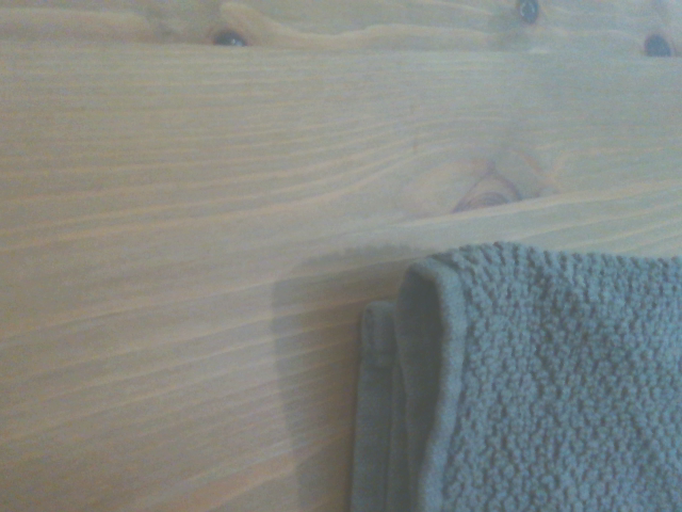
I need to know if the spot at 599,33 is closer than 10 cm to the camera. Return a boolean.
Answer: False
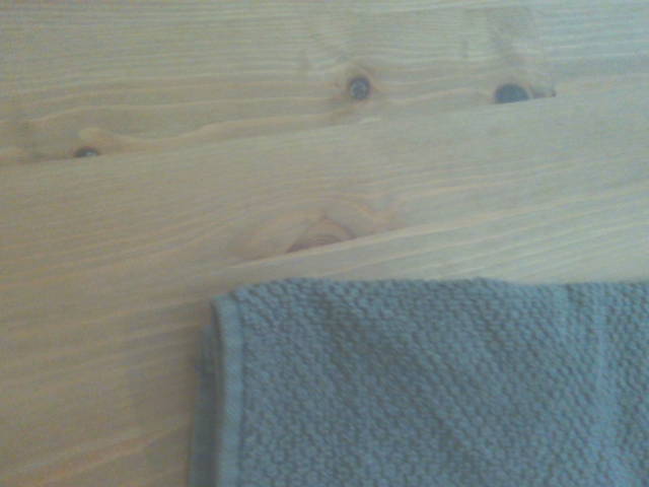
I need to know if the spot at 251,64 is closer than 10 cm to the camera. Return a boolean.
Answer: False
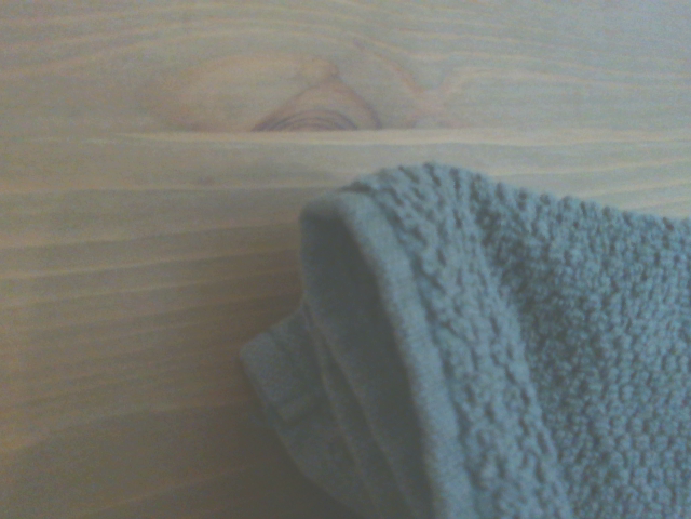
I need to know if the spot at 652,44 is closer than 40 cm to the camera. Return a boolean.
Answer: True
